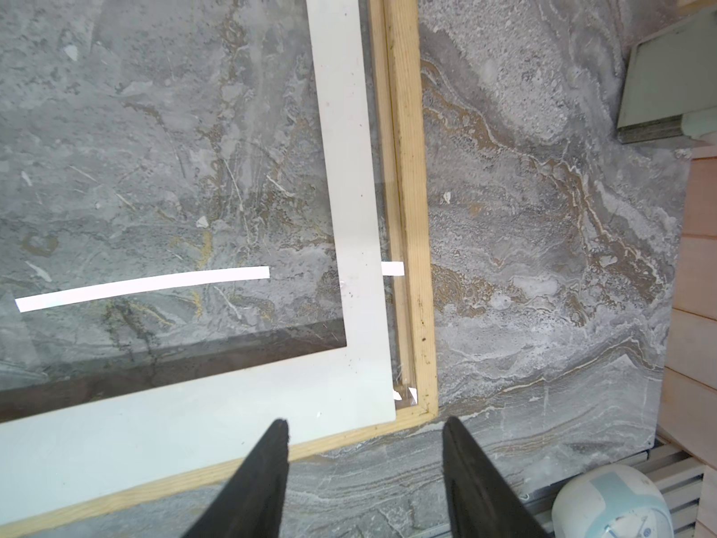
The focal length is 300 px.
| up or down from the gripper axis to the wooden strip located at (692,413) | down |
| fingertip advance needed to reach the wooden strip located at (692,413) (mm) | 138 |
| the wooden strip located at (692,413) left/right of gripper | right |
